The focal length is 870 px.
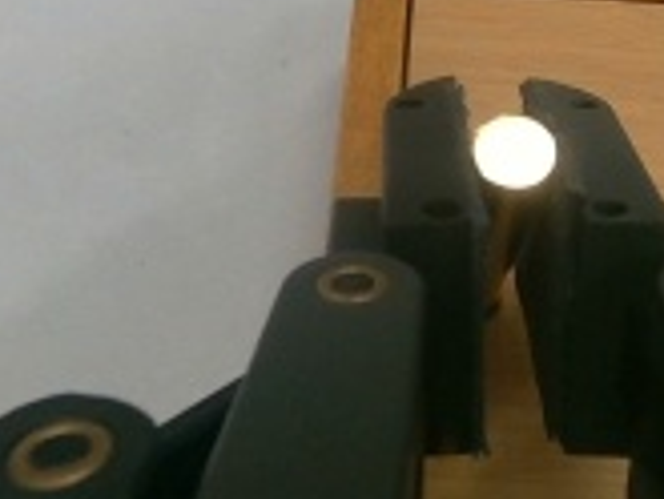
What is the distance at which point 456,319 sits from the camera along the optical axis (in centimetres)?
8.3

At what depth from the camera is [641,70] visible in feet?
0.458

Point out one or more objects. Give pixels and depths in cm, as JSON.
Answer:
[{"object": "small brass peg", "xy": [513, 158], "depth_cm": 9.5}]

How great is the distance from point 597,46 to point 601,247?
0.074m

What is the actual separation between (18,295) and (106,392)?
0.85 inches

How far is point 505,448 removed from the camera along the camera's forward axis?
0.359ft

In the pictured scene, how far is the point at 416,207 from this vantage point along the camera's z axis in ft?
0.276

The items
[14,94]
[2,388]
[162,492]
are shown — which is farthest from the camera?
[14,94]

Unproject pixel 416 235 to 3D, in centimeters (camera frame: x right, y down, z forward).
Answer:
(0.8, -0.1, 8.2)

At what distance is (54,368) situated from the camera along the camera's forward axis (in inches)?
5.24

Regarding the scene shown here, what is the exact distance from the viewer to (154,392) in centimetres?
13.1

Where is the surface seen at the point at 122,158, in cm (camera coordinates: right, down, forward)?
(-3.4, -1.5, 14.8)

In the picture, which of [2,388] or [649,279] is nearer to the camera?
[649,279]

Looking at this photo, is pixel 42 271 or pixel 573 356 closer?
pixel 573 356

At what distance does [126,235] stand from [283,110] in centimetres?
3.3

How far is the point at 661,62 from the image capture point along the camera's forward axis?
14.0 centimetres

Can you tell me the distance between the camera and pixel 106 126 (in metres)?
0.151

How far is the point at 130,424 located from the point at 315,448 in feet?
0.052
